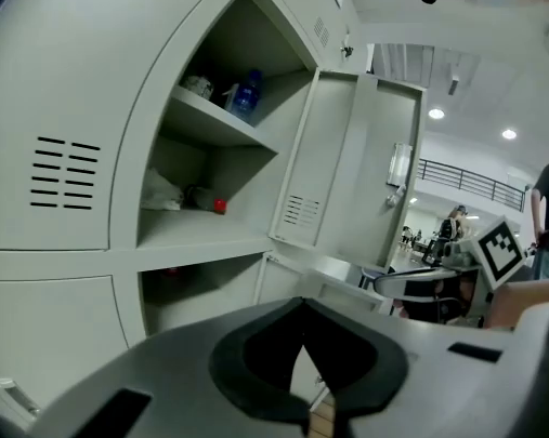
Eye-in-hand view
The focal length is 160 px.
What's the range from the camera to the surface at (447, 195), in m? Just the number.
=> 4.193
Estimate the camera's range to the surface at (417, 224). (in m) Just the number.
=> 4.745
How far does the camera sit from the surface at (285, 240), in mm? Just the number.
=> 348
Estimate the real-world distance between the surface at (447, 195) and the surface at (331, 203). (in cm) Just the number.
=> 761.4
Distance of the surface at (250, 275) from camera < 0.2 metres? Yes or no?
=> No
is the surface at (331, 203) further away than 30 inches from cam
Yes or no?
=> No
